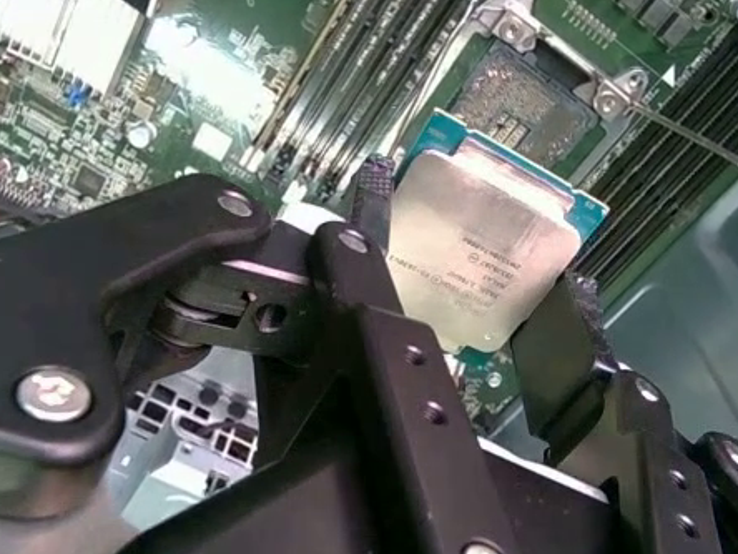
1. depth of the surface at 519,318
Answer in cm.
15.3 cm
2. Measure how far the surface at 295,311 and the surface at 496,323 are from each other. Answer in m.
0.063 m
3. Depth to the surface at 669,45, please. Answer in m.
0.238 m
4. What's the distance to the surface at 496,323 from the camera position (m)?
0.154 m
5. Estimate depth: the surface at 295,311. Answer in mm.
107 mm
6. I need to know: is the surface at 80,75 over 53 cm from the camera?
no
